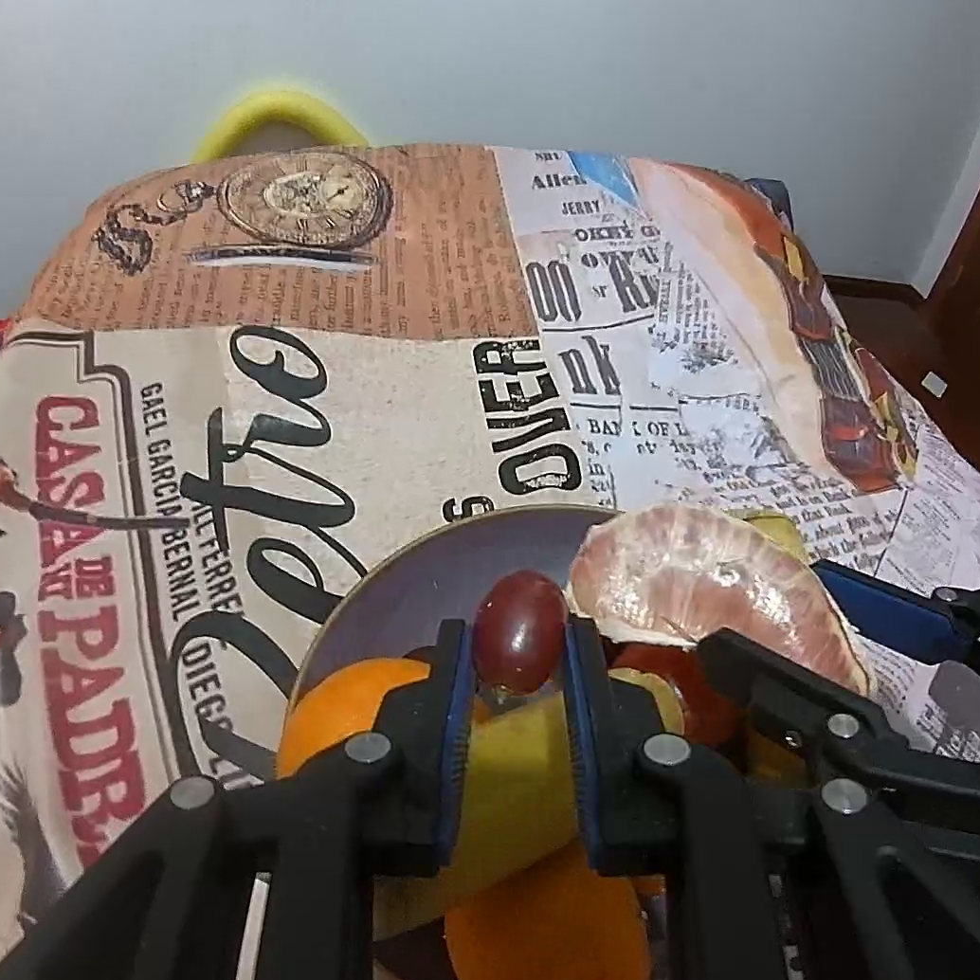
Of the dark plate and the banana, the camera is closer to the banana.
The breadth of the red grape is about 19 mm.
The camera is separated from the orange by 99 mm.
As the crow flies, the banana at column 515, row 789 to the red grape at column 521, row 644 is 32 mm.
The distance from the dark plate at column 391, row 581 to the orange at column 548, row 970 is 141 mm.
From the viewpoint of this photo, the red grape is 113 mm away.
